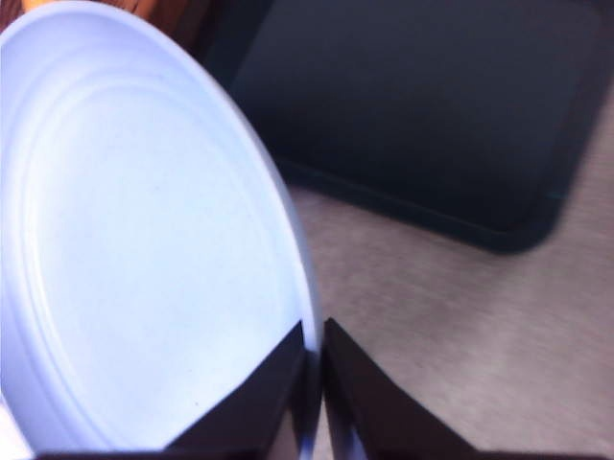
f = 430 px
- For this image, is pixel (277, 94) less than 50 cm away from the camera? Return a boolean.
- True
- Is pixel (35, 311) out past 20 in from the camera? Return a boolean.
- False
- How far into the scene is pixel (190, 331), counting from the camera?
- The estimated depth of pixel (190, 331) from the camera is 15.5 cm.
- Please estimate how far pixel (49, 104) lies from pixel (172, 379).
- A string stretched from pixel (49, 104) to pixel (172, 379) would measure 11.6 cm.
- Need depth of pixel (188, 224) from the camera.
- Pixel (188, 224) appears at a camera distance of 14.8 cm.
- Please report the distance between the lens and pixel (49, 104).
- Pixel (49, 104) appears at a camera distance of 16.9 cm.
